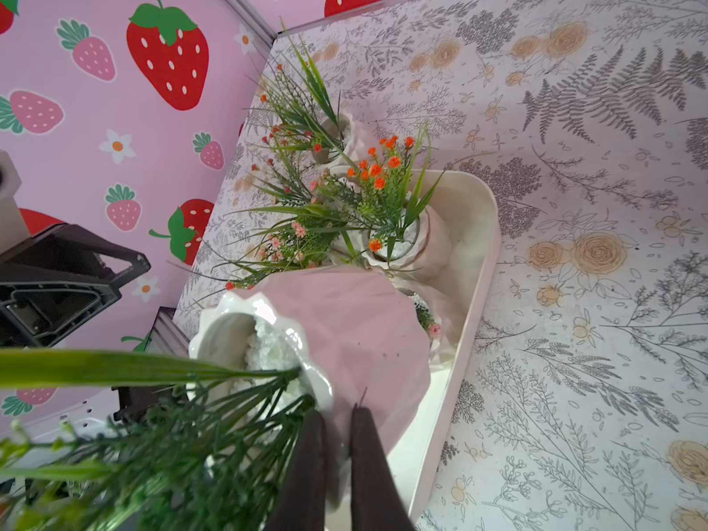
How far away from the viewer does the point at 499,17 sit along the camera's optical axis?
40.8 centimetres

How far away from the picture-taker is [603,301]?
28.9 cm

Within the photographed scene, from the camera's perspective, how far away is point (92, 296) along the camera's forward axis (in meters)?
0.200

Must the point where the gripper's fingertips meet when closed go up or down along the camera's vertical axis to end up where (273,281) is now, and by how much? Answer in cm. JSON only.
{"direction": "up", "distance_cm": 4.4}

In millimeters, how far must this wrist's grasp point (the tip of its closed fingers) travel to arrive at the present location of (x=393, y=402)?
29

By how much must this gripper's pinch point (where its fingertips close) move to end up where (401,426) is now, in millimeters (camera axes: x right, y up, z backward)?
(25, -14, -33)

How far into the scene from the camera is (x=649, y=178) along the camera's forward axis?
11.44 inches

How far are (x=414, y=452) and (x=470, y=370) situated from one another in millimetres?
109

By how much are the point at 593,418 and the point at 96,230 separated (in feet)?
2.804

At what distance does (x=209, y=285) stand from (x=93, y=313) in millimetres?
472

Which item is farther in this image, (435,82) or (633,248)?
(435,82)

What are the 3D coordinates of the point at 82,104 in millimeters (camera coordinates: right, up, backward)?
(-526, 290, -536)

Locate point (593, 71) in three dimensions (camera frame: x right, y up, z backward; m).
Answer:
(0.256, 0.195, -0.334)

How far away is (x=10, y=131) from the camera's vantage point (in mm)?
476

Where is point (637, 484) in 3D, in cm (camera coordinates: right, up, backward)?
(22.4, -16.2, -25.5)

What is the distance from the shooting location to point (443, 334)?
0.937 feet

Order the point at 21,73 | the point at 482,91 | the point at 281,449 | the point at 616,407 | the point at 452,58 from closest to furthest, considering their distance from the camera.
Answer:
the point at 281,449 < the point at 616,407 < the point at 482,91 < the point at 452,58 < the point at 21,73

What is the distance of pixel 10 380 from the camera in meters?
0.060

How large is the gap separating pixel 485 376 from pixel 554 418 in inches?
2.49

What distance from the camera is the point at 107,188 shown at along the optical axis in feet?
1.970

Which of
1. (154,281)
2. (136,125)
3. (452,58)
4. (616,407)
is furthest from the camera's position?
(154,281)

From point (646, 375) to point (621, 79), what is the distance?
270 mm

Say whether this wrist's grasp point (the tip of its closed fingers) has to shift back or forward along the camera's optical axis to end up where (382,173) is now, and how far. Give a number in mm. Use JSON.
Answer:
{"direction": "forward", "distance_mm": 155}

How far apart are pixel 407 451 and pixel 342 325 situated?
30.8 cm

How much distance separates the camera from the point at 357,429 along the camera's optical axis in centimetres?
8.5

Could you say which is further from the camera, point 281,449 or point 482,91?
point 482,91

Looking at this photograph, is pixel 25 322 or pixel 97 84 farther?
pixel 97 84
